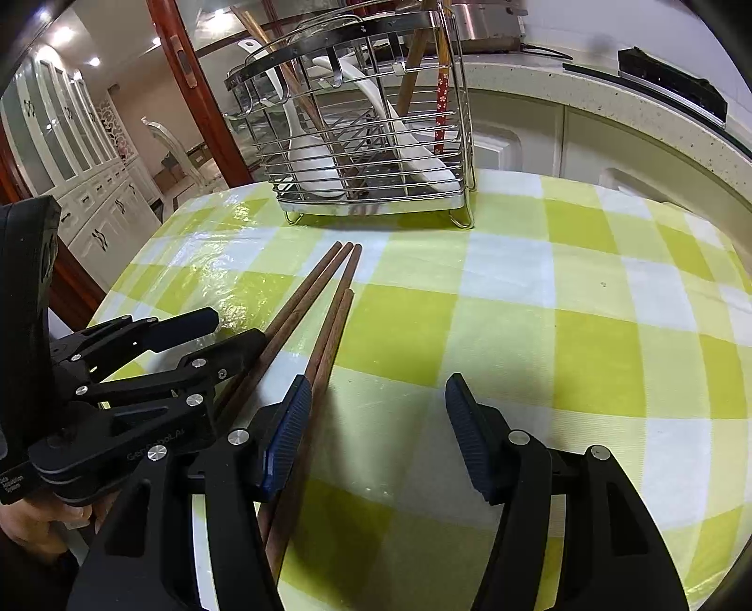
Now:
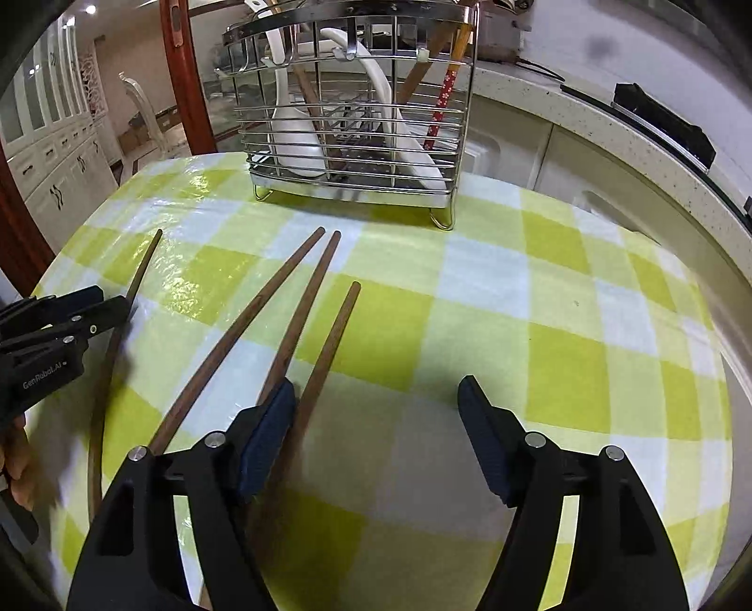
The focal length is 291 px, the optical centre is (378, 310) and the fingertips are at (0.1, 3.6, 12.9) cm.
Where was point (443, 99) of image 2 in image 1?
[442, 103]
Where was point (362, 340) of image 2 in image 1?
[389, 342]
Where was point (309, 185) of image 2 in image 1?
[333, 205]
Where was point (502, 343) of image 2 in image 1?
[528, 333]
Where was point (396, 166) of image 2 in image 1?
[408, 175]
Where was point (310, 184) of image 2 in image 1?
[334, 204]
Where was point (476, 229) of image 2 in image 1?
[497, 223]
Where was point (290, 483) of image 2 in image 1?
[324, 479]
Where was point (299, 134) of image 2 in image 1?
[317, 160]
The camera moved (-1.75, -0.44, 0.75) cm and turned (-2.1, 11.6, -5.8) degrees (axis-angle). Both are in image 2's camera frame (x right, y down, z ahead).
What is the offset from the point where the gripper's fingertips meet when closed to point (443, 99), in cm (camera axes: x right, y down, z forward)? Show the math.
In image 1: (442, 103)
Lens distortion: too large to triangulate
Depth by eye ≈ 15.5 cm
Right of the camera ≈ 4.4 cm
Down from the camera ≈ -14.3 cm
Offset = (right, down, depth) - fingertips = (4.4, -14.3, 15.5) - (0.1, 3.6, 12.9) = (4.3, -17.9, 2.6) cm
Would closing now pinch that exact spot? no
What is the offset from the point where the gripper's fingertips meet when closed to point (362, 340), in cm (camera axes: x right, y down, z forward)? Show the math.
In image 1: (389, 342)
Lens distortion: small
Corrected for the turn = (389, 342) rotated by (2.1, -11.6, 5.8) degrees = (327, 330)
Disparity in x = 327 - 362 = -35 px
Pixels from centre = 327 - 378 = -51 px
Depth = (focal length × move right - pixels from centre × move ahead) / disparity = (291 × (-1.75) - (-51) × 0.75) / (-35) = (-509.25 - (-38.25)) / (-35) = -471 / (-35) = 13.5 cm
Right of the camera = (x - centre x) × depth / focal length = (362 - 378) × 13.5 / 291 = -0.7 cm
Down from the camera = (y - centre y) × depth / focal length = (340 - 310) × 13.5 / 291 = 1.4 cm
Offset = (right, down, depth) - fingertips = (-0.7, 1.4, 13.5) - (0.1, 3.6, 12.9) = (-0.8, -2.2, 0.6) cm
Would closing now pinch that exact spot? no
